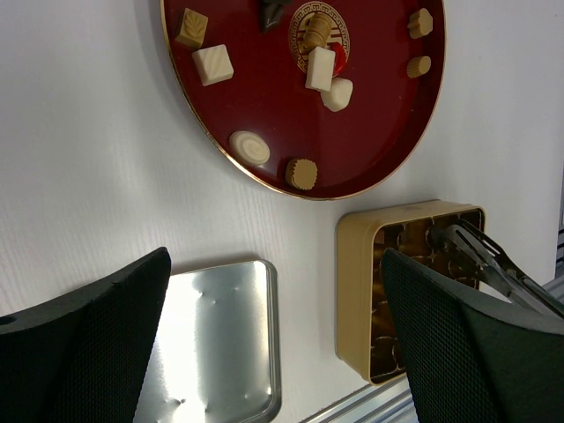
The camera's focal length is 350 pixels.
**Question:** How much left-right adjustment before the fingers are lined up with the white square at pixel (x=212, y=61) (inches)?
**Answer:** Left: 2.0 inches.

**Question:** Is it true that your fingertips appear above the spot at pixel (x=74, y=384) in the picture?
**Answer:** Yes.

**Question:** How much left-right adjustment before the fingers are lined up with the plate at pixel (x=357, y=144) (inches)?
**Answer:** Right: 3.3 inches.

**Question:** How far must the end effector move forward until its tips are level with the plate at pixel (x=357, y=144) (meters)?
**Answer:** ~0.210 meters.

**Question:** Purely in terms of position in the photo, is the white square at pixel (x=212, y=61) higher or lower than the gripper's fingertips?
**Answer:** Higher.

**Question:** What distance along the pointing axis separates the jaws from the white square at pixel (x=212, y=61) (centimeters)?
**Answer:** ~18.6 centimeters.

